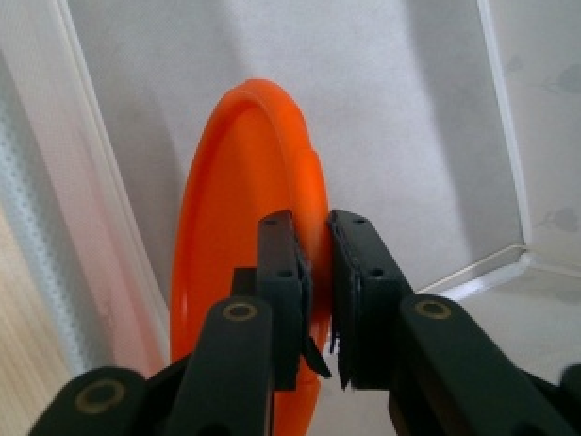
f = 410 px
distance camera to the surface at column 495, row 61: 0.295 m
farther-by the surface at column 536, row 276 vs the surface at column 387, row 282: 0.227 m
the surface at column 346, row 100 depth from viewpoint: 0.269 m
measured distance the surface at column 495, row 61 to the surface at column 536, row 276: 0.158 m
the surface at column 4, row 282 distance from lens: 0.223 m
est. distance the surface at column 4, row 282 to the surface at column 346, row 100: 0.231 m
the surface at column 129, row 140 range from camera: 0.235 m
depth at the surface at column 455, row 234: 0.302 m
